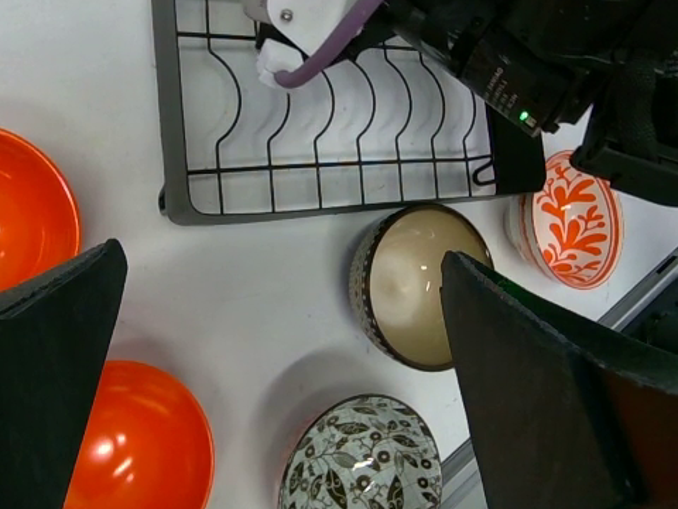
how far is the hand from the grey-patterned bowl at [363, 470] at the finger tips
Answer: 295 mm
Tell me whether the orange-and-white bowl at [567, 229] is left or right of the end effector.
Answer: Right
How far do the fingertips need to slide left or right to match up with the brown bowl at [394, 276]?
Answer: Right: 74 mm
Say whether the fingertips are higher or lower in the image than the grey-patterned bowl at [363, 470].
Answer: Higher
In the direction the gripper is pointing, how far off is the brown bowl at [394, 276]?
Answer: 139 mm
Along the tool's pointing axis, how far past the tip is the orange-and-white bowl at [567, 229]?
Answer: 215 mm
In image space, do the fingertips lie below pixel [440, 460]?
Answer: No
